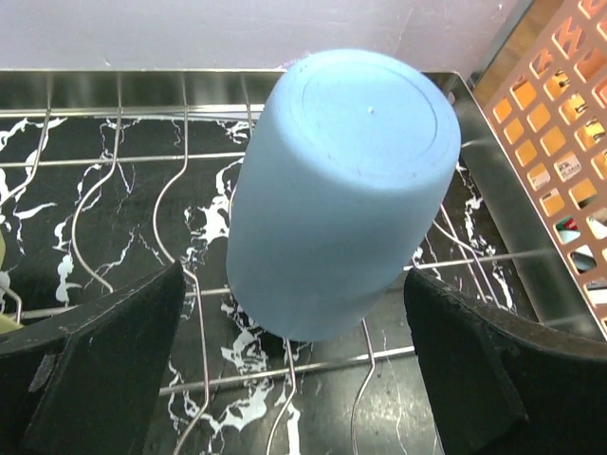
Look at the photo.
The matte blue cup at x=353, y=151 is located 71 millimeters from the end effector's fingertips.
